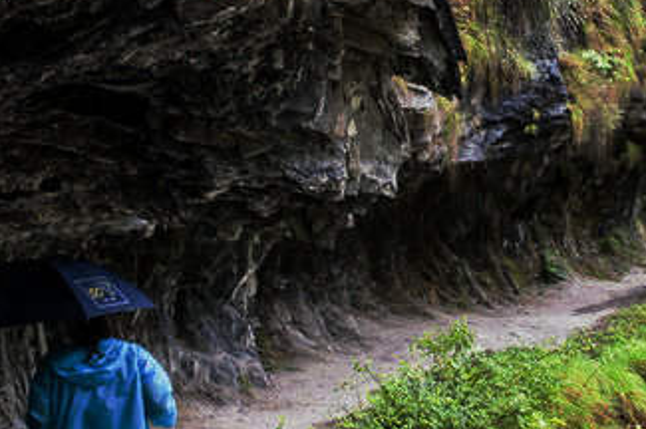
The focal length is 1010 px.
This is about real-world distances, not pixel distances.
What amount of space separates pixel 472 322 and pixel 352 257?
2214mm

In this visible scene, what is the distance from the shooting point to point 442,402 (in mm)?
8636

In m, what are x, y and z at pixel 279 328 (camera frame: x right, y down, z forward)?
(-0.54, 1.46, 13.03)

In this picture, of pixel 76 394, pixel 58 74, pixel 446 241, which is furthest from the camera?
pixel 446 241

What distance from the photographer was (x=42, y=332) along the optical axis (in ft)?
31.8

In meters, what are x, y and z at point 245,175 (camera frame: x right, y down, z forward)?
(-0.65, -0.33, 8.82)

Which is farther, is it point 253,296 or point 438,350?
point 253,296

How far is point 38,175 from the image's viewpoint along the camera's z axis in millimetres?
8065

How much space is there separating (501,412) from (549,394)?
1.63 m

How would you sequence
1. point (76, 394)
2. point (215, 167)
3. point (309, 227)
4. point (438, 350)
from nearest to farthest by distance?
point (76, 394)
point (215, 167)
point (438, 350)
point (309, 227)

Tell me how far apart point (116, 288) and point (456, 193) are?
437 inches

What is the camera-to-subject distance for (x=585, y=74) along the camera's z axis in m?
15.8

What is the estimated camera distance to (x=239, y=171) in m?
8.73

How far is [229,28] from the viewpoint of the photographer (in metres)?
6.56

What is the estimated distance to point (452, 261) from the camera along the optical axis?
649 inches

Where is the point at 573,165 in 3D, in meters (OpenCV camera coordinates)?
(4.70, -0.91, 18.57)

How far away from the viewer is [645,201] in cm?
2497

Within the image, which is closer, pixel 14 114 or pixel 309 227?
pixel 14 114

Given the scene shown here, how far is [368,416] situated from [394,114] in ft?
10.3

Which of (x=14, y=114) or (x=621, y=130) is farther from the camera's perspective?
(x=621, y=130)

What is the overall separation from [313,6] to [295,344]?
704 cm

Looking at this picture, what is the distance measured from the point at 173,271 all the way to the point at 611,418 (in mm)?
4856

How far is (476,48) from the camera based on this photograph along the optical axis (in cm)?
1338
